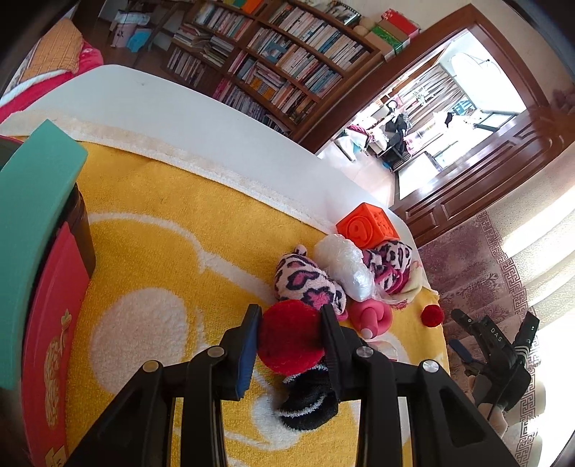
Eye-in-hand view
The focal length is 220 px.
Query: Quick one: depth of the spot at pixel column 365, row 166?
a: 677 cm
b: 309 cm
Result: b
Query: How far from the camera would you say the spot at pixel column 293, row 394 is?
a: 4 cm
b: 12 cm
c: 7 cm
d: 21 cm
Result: b
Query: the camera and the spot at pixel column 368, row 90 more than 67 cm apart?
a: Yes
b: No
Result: a
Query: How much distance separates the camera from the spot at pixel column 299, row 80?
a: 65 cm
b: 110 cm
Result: b
